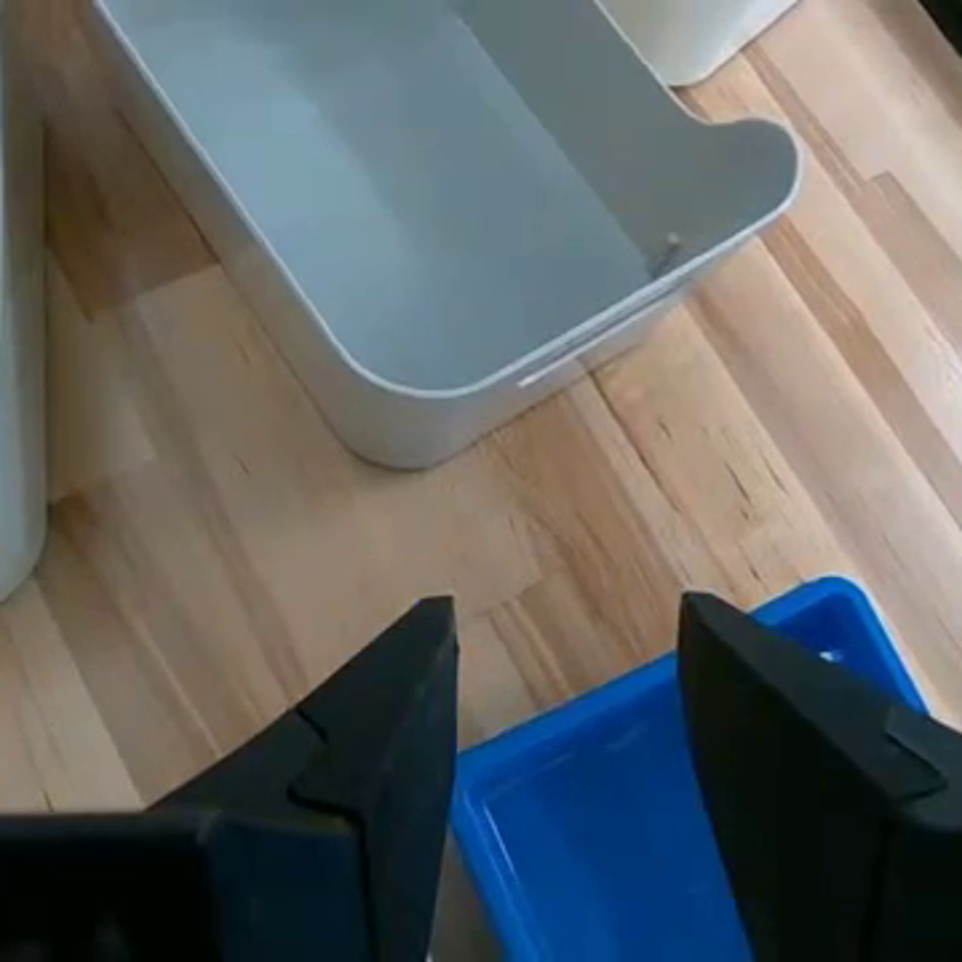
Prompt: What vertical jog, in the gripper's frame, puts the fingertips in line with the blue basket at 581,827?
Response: down 0.119 meters

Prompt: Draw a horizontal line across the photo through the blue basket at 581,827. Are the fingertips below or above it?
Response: above

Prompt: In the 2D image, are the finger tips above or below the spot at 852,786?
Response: above

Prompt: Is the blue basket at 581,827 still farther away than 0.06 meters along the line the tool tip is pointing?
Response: yes

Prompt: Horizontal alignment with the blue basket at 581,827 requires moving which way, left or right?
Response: right

